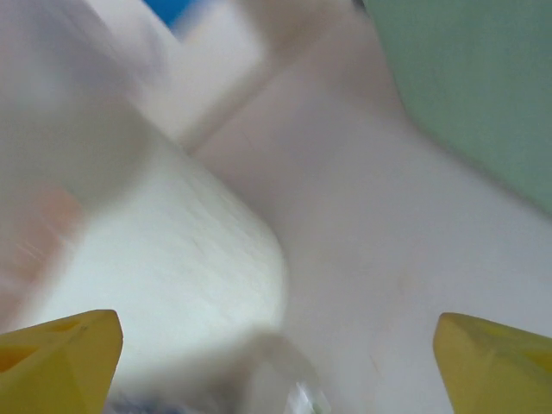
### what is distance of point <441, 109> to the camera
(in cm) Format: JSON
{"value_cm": 28.0}

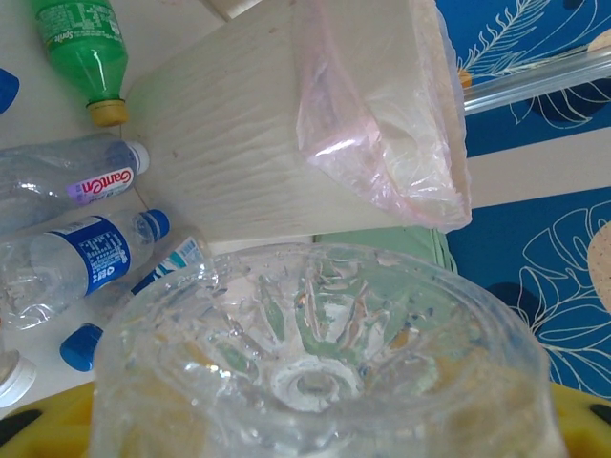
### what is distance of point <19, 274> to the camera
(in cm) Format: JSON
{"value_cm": 24.0}

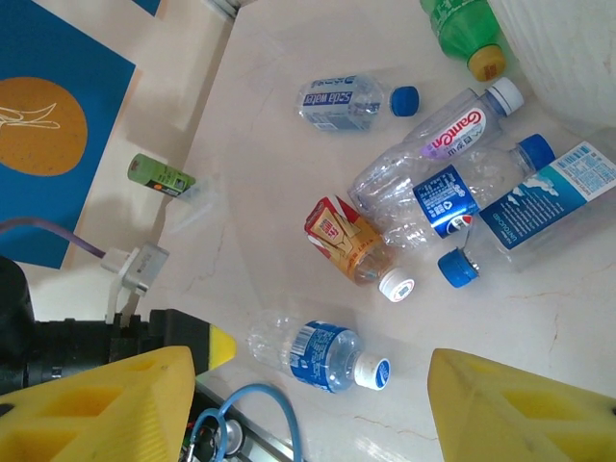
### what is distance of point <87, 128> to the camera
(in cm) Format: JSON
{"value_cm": 68.2}

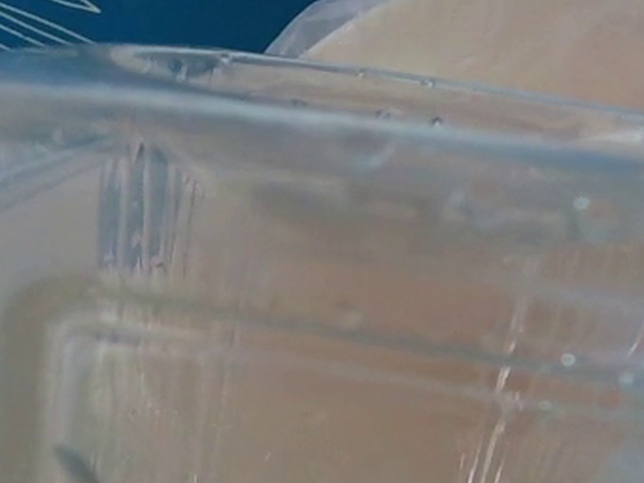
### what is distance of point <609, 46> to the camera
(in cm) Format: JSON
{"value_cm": 21.1}

